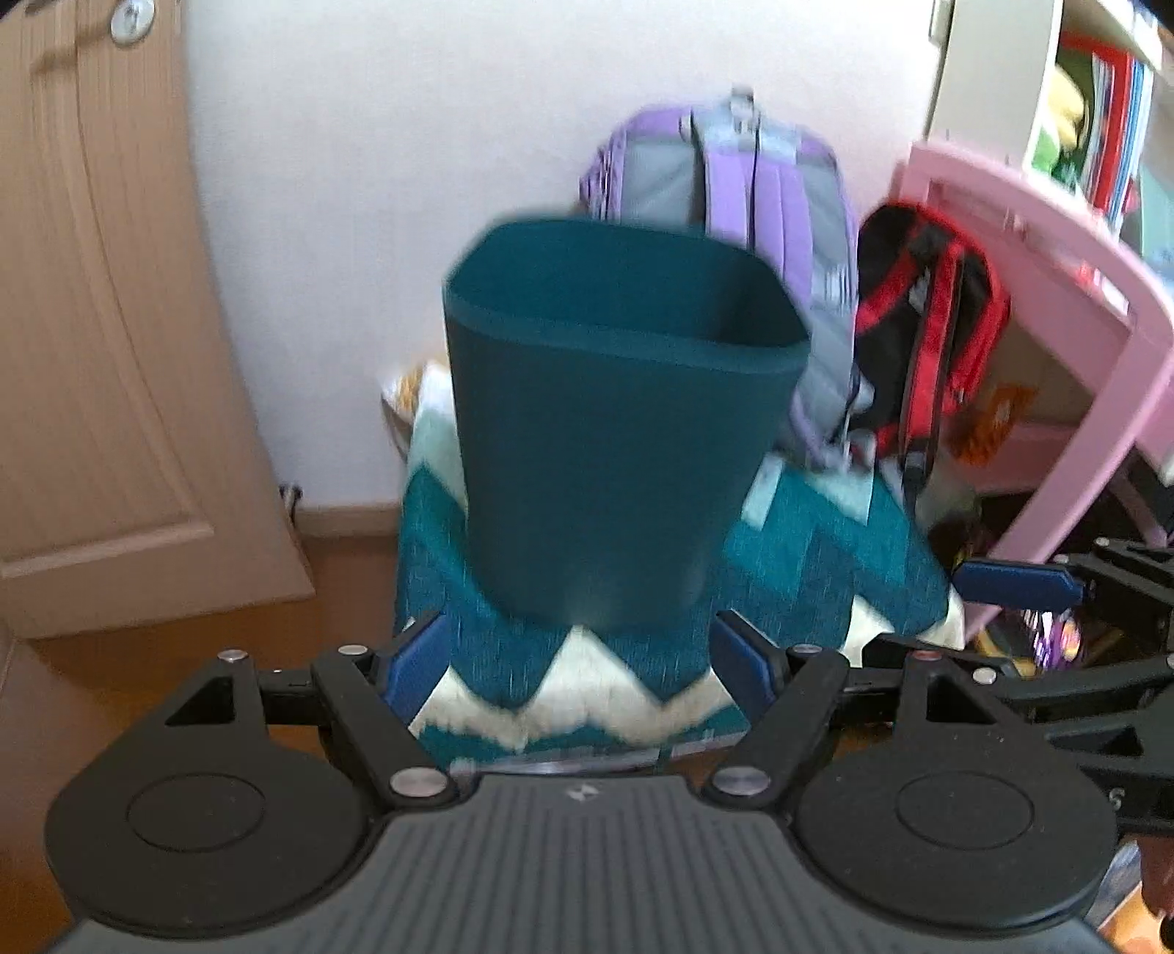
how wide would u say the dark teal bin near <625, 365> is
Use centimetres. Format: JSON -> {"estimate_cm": 19.9}
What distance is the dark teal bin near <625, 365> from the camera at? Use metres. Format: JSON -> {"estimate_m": 0.267}
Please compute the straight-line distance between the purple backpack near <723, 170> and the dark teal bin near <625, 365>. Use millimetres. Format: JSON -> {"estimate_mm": 388}
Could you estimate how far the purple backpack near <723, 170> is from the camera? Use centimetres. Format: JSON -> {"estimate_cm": 50.3}
